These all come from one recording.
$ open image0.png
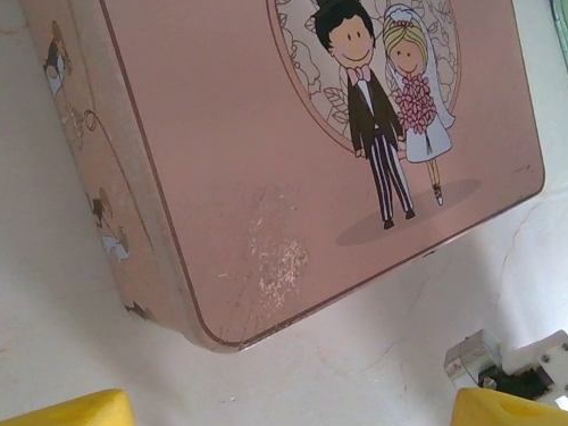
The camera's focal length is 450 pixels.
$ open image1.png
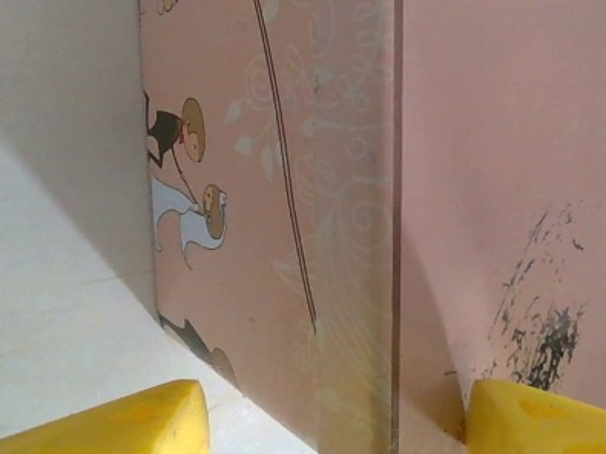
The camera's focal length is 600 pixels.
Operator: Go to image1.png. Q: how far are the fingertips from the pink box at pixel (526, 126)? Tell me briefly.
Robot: From the end effector fingertips to the pink box at pixel (526, 126) it is 5.2 cm.
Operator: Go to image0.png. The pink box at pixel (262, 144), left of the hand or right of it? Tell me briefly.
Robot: The pink box at pixel (262, 144) is positioned to the gripper's left.
